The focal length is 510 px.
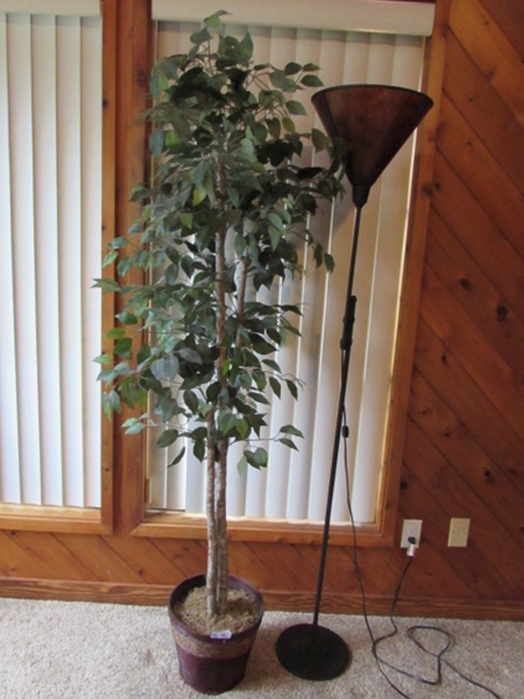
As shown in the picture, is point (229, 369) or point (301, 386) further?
point (301, 386)

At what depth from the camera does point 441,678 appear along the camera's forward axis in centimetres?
158

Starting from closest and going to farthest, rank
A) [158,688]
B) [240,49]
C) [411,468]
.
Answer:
[240,49], [158,688], [411,468]

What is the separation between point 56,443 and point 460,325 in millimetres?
1439

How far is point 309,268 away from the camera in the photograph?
168 cm

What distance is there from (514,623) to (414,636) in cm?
39

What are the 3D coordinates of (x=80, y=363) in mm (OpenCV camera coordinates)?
(-619, 47, 1745)

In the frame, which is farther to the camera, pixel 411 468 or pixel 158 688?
pixel 411 468

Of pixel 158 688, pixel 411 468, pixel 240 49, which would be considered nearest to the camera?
pixel 240 49

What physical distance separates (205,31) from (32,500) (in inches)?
62.9

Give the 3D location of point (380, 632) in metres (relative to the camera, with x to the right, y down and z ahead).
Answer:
(0.41, 0.97, 1.76)

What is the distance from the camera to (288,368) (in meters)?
1.72

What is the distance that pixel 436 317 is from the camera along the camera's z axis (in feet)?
5.53

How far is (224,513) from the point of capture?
1.51 metres

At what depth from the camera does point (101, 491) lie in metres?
1.79

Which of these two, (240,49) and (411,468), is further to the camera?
(411,468)

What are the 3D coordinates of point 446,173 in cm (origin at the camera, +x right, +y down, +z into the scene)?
(58, -55, 161)

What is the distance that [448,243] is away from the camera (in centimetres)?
165

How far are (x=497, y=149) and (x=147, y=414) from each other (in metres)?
1.41

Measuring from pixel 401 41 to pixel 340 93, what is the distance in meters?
0.45

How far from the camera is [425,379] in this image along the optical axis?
5.66ft

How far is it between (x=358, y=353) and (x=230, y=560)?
2.84 feet

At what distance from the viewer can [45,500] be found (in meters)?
1.84
